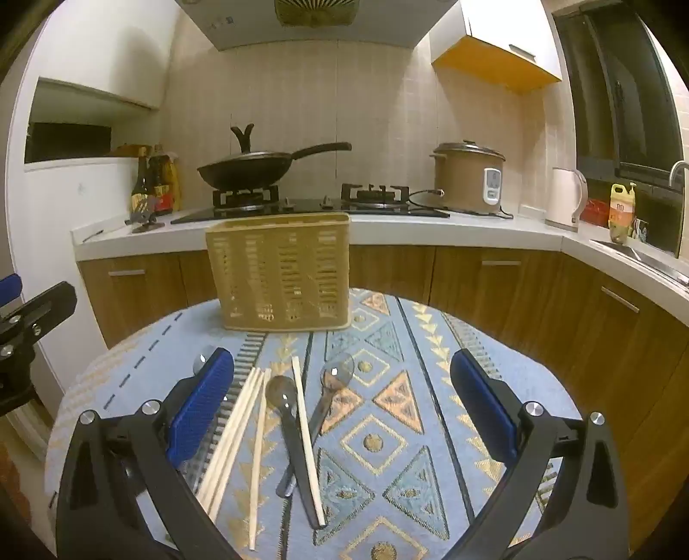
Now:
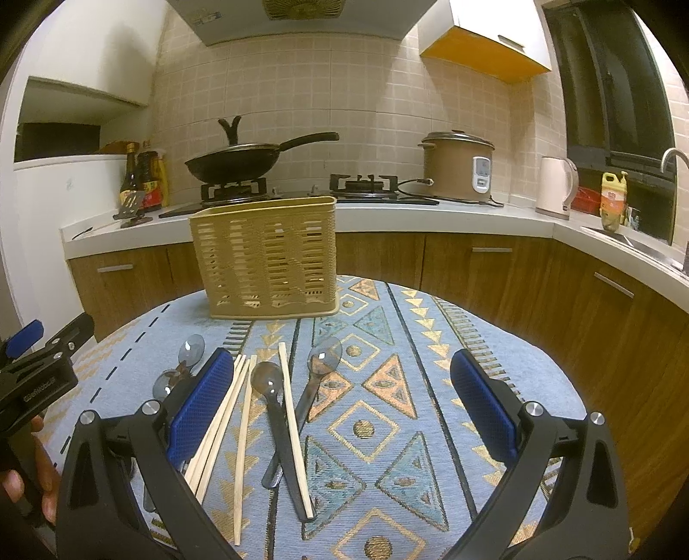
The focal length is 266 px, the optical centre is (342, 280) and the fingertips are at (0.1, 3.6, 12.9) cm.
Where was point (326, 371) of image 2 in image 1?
[338, 386]
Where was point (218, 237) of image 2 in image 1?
[233, 250]
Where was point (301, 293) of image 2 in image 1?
[314, 307]
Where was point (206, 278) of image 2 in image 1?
[220, 289]
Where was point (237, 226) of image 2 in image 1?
[252, 242]
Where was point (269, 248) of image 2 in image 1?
[283, 263]
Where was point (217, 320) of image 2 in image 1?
[231, 331]
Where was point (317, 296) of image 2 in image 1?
[329, 311]
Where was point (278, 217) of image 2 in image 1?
[293, 231]
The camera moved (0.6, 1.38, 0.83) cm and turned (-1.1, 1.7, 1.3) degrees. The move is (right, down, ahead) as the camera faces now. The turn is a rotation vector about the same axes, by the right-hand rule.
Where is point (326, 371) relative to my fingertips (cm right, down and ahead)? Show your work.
Match in image 1: (338, 386)
Lens distortion: small
Without the rotation = (338, 386) rotated by (1.1, -1.7, -1.3) degrees = (332, 380)
Shift in y = 380 - 371 = 9 px, too small to triangulate
Estimated depth ~ 24.8 cm
Right of the camera ~ -1.6 cm
Down from the camera ~ 8.8 cm
From the fingertips = (right, down, depth) - fingertips = (-1.6, 8.8, 24.8) - (0.1, 3.6, 12.9) = (-1.7, 5.2, 11.9) cm
Between the fingers? no
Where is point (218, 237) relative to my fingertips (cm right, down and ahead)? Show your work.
Match in image 1: (233, 250)
Lens distortion: too large to triangulate
Estimated depth ~ 28.7 cm
Right of the camera ~ -14.7 cm
Down from the camera ~ -5.1 cm
From the fingertips = (right, down, depth) - fingertips = (-14.7, -5.1, 28.7) - (0.1, 3.6, 12.9) = (-14.8, -8.7, 15.8) cm
Between the fingers? no
